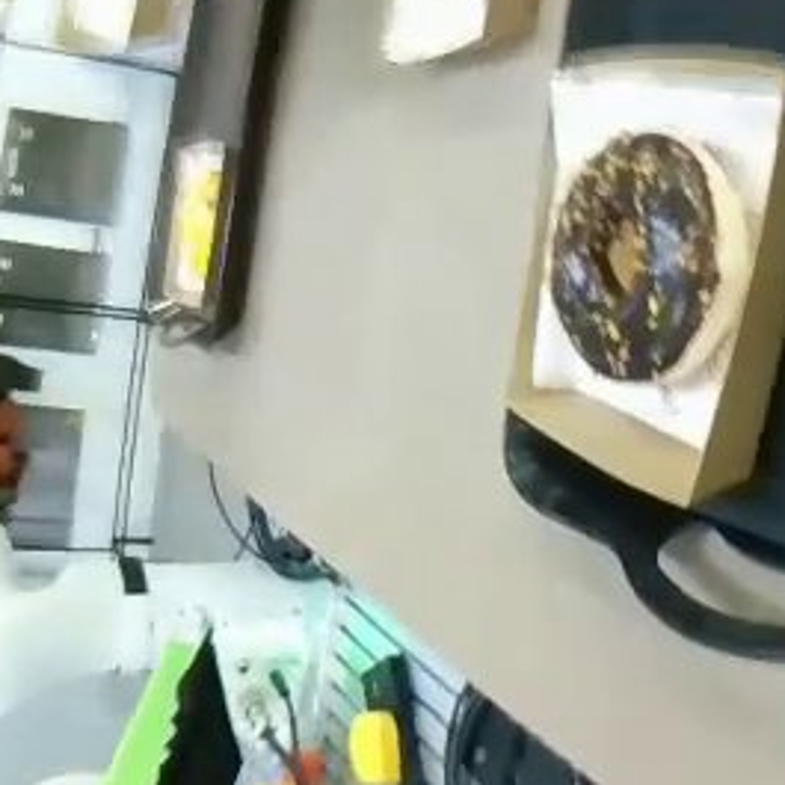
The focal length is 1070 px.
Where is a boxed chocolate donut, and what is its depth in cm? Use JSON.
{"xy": [679, 188], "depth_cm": 36.5}
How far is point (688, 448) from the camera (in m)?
0.354
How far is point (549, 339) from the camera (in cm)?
43.1
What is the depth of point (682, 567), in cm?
38.5
